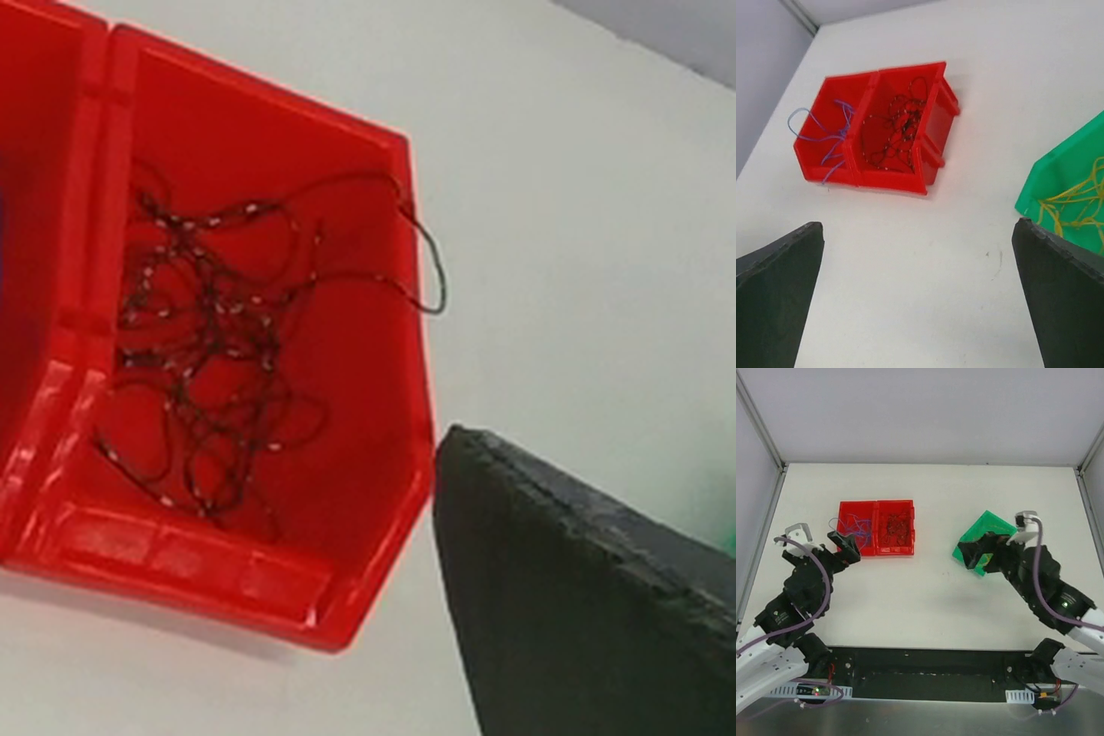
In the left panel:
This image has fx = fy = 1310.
lens-to-surface at 52,644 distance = 40 cm
the surface at 718,82 or the surface at 152,668 nearer camera = the surface at 152,668
range the surface at 275,190 to the red double bin @ 251,605 = 16 cm
